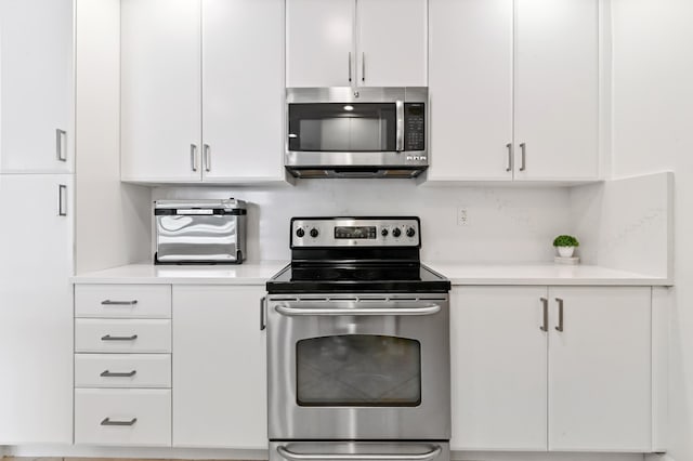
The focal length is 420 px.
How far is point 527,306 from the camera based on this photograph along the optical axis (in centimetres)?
171

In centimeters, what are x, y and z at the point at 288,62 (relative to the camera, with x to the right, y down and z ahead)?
(-28, -81, 201)

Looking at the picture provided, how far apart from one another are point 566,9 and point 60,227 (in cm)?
252

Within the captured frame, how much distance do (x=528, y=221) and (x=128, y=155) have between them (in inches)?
84.8

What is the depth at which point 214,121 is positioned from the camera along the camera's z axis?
204cm

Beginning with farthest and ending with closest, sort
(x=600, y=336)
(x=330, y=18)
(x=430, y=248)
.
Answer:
(x=430, y=248) → (x=330, y=18) → (x=600, y=336)

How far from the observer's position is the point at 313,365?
168 cm

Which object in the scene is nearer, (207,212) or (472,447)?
(472,447)

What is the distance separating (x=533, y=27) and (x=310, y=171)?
1277 millimetres

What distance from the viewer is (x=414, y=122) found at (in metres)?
1.98

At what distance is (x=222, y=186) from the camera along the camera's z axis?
235 centimetres

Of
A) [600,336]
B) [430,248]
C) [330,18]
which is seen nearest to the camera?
[600,336]

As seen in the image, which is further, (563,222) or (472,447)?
(563,222)

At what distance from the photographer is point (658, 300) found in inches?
65.6

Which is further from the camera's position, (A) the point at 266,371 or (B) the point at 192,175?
(B) the point at 192,175

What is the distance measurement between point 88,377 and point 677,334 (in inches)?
94.2

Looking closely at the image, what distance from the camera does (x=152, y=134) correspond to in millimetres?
2059

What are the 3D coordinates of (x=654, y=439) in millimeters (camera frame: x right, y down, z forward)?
(1236, 841, 1672)

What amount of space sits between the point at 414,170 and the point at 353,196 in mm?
408

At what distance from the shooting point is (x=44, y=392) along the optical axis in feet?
5.83

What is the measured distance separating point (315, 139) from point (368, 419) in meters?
1.26

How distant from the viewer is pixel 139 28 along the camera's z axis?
80.5 inches

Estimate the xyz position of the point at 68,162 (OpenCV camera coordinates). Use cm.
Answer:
(-118, -29, 177)
